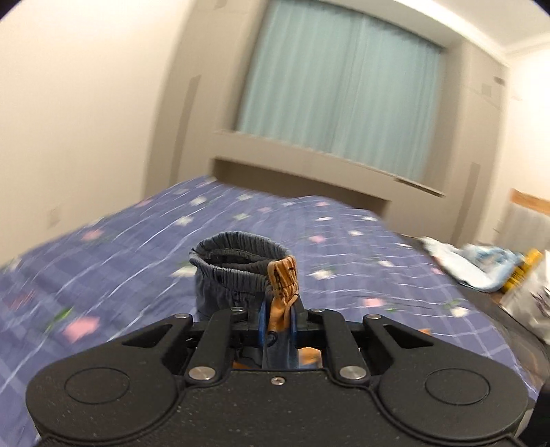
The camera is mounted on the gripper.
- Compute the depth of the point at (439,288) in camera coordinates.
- 58.6 cm
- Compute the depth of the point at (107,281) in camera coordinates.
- 33.4 cm
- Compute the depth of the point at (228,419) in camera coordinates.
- 4.5 cm
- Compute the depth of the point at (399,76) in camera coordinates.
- 192.7 cm
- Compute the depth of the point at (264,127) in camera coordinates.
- 216.2 cm
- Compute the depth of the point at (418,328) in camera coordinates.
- 39.3 cm
